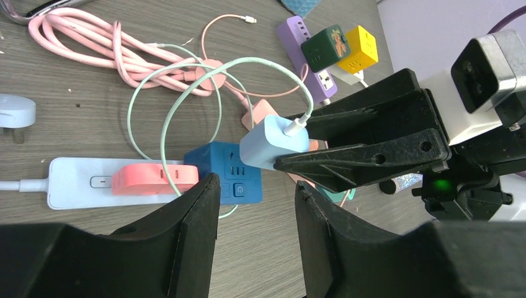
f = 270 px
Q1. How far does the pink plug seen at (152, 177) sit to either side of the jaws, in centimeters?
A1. left: 8.3 centimeters

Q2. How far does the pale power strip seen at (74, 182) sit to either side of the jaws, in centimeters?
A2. left: 15.6 centimeters

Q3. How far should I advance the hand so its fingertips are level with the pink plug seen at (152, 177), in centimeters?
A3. roughly 3.6 centimeters

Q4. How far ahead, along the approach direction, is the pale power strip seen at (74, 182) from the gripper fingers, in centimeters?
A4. roughly 4.1 centimeters

